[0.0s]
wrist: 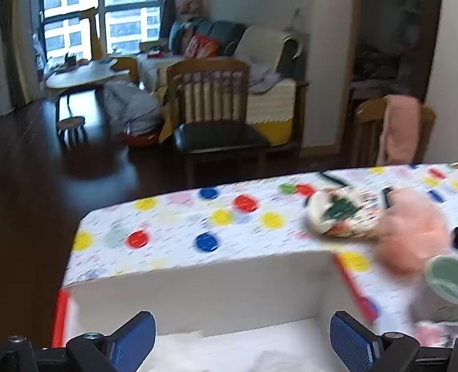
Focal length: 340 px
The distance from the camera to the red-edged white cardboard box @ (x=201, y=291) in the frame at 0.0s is three hundred twenty-six millimetres.
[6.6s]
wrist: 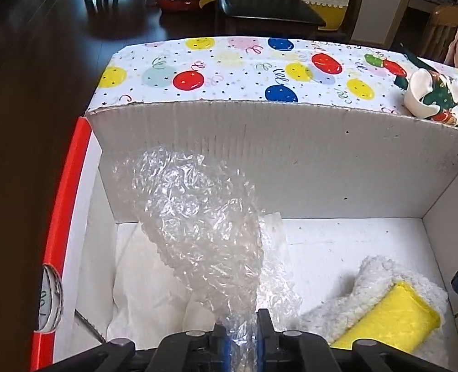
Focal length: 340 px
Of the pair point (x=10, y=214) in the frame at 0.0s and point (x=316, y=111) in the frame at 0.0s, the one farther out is point (x=316, y=111) in the frame at 0.0s.
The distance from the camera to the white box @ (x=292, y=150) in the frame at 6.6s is two hundred sixteen millimetres.
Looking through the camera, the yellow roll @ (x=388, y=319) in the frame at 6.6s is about one hundred eighty-two millimetres away.
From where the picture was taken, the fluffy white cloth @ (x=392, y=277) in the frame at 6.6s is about two hundred five millimetres away.
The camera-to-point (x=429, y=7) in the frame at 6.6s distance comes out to two thousand five hundred sixty-one millimetres.
